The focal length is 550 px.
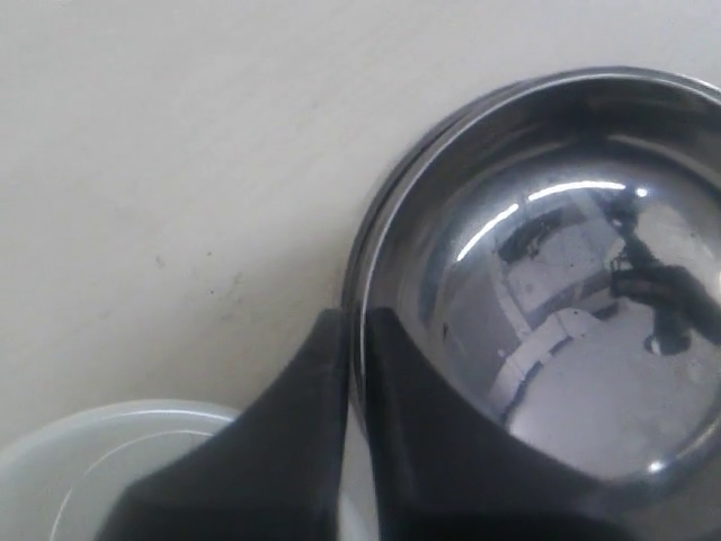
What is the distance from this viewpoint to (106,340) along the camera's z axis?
0.194 meters

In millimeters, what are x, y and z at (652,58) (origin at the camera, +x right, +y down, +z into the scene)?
(119, -76, 227)

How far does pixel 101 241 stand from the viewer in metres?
0.194

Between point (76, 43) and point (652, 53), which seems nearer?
point (76, 43)

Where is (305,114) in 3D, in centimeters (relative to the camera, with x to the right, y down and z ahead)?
(-1.9, -4.8, 20.5)

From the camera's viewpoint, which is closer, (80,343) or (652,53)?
(80,343)

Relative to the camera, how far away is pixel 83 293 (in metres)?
0.193

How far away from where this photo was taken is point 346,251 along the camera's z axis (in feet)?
0.678

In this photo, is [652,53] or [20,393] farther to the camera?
[652,53]

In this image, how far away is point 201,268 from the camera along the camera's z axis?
0.199 meters

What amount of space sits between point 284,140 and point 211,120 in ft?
0.088

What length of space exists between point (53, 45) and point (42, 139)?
0.106 ft

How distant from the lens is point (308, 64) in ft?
0.673

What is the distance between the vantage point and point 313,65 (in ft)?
0.674

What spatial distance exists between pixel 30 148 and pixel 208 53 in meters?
0.068

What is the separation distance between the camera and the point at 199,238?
0.199 metres

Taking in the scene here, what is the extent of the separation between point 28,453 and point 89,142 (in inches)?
4.25

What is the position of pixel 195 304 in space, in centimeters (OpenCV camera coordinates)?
(-5.8, 2.1, 19.9)

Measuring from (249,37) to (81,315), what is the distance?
11.4cm

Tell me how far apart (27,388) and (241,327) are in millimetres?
73

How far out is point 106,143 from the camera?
0.194 m
